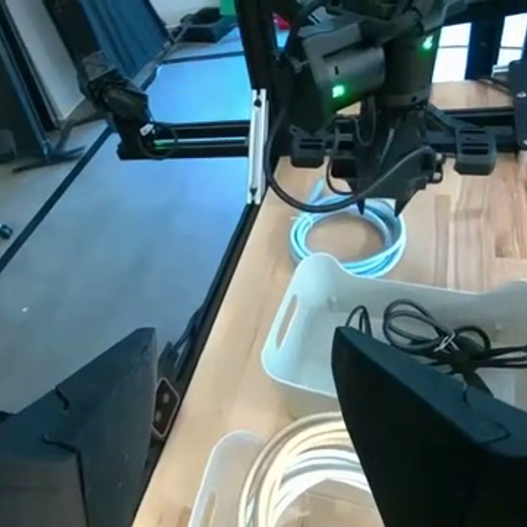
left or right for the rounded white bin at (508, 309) Confirmed: right.
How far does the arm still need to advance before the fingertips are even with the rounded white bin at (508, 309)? 25.0cm more.
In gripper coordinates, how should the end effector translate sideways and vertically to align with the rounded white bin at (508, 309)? It's 23.4cm to the right and 11.4cm down in the gripper's frame.
